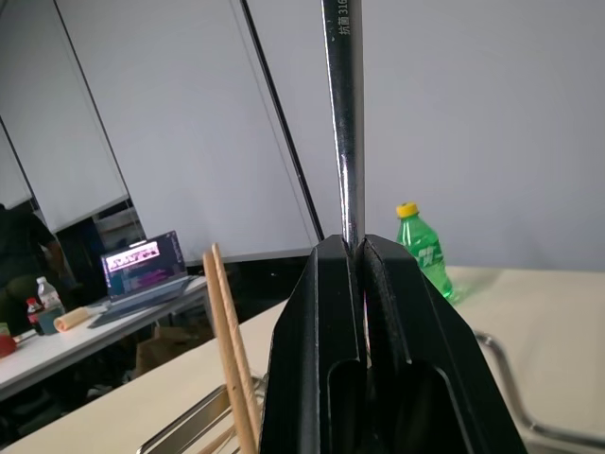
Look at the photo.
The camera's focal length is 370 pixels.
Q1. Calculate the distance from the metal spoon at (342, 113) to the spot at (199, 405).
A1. Roughly 19.3 cm

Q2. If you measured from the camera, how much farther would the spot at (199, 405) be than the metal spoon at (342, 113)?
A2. Roughly 12.2 cm

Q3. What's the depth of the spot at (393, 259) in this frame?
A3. Roughly 7.7 cm

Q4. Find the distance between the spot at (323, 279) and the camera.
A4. Roughly 7.3 cm

